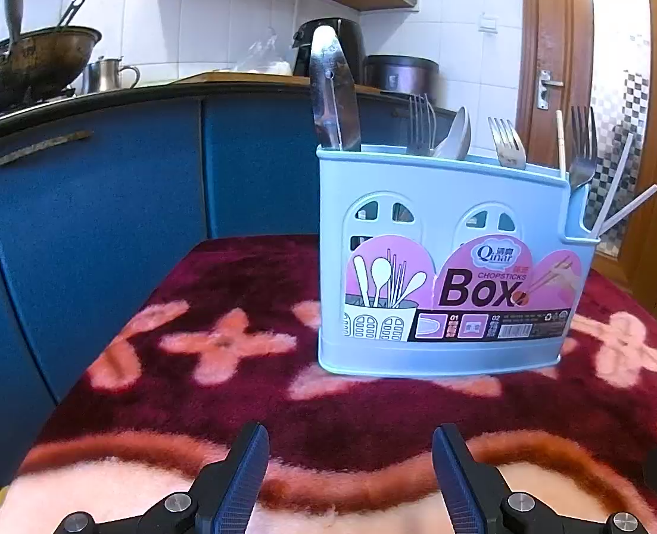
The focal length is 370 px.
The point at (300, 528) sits 12.2 centimeters from the camera.
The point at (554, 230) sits 19.2 centimeters from the camera.
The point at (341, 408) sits 19.5 centimeters from the camera.
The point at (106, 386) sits 20.4 centimeters from the camera.
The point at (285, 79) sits 68.2 centimeters from the camera.
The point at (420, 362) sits 22.8 centimeters from the camera.
